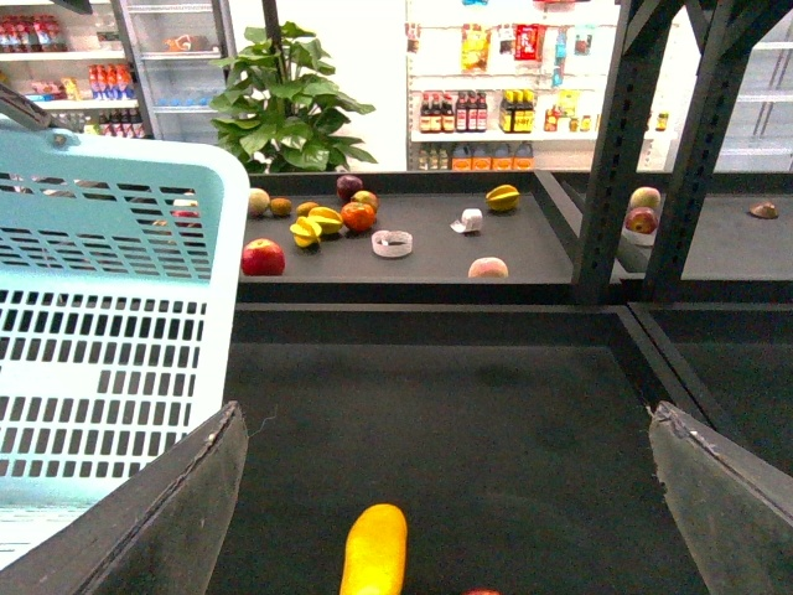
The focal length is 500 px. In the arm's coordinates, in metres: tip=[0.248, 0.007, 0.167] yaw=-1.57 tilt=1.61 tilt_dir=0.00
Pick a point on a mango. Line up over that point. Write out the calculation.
Mango: at (374, 552)
Going straight down, the gripper lands: below the image
Offset right in the image ≈ -0.042 m
Offset up in the image ≈ 0.234 m
Image right, in the arm's axes = (cos(yaw), sin(yaw)) = (cos(-1.57), sin(-1.57)) = (0.001, -1.000)
Image up, in the arm's axes = (-sin(yaw), cos(yaw)) = (1.000, 0.001)
Move = offset right × image right + offset up × image up = -0.042 × (0.001, -1.000) + 0.234 × (1.000, 0.001) = (0.234, 0.042) m
Target = tip + move = (0.248, 0.007) + (0.234, 0.042) = (0.482, 0.049) m
Length of the move = √(0.234² + 0.042²) = 0.238 m
Lined up to begin with (within 0.02 m)? 0.238 ≥ 0.02, so no
